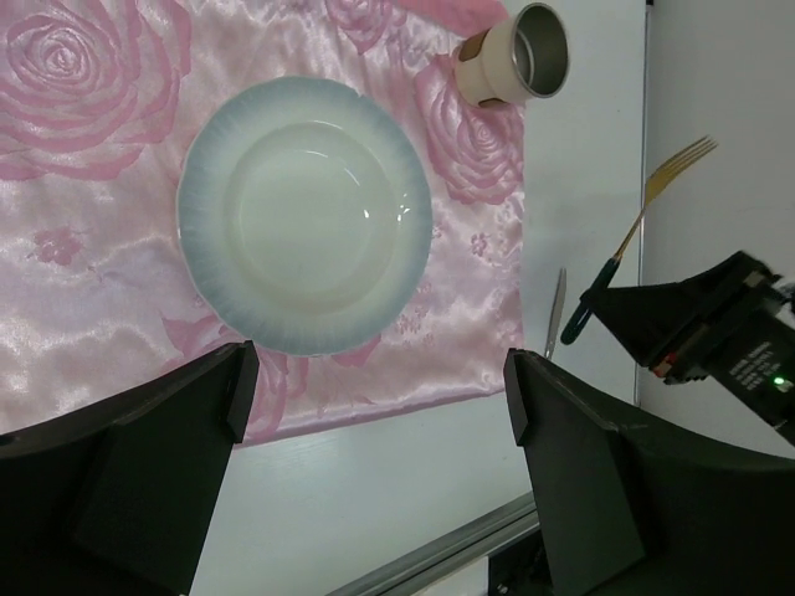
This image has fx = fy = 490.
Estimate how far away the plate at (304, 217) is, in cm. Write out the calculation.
Real span ≈ 20.4 cm
Edge pixels: (304, 78), (304, 354)
Span in pixels = 354 - 78 = 276 px
Distance from the camera = focal length × real span / span in pixels = 490 × 20.4 / 276 = 36.2 cm
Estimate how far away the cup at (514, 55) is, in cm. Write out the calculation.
Real span ≈ 10.4 cm
Edge pixels: (454, 69), (567, 44)
Span in pixels = √((567 - 454)² + (69 - 44)²) = 116 px
Distance from the camera = focal length × real span / span in pixels = 490 × 10.4 / 116 = 43.9 cm
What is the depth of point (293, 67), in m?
0.376
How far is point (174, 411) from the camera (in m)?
0.104
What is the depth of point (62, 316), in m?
0.311
